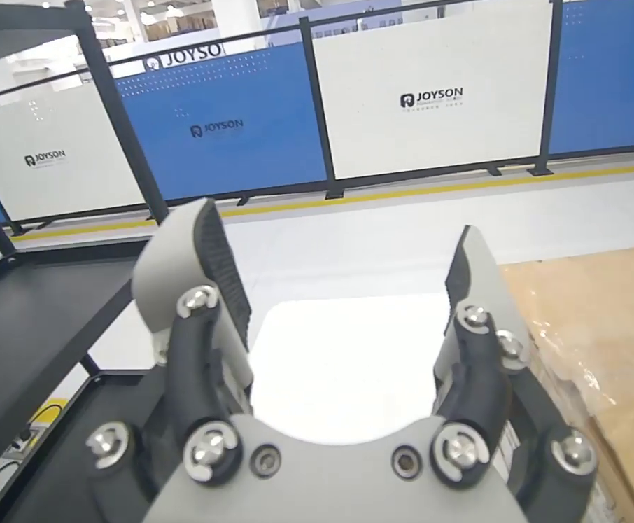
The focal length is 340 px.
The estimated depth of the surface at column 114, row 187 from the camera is 2.7 m.
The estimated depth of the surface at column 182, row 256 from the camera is 0.1 m.
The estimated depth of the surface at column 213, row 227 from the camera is 0.1 m.
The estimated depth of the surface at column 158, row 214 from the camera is 0.6 m.
